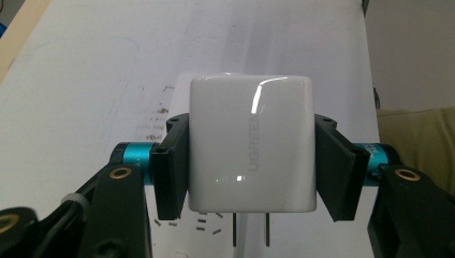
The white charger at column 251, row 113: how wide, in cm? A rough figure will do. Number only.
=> 5
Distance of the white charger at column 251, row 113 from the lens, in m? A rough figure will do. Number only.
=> 0.09
